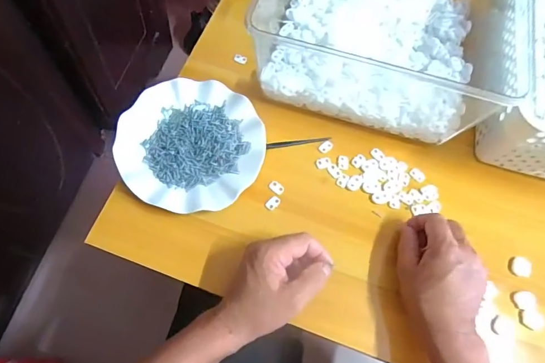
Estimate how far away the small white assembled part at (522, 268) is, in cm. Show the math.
Endpoints: (521, 256), (521, 277)
Real size ≈ 2.4 cm
Apparent size = 277 - 256 = 21 px
Focal length ≈ 380 px
Depth = focal length · real size / apparent size = 380 · 2.4 / 21 = 43.4 cm
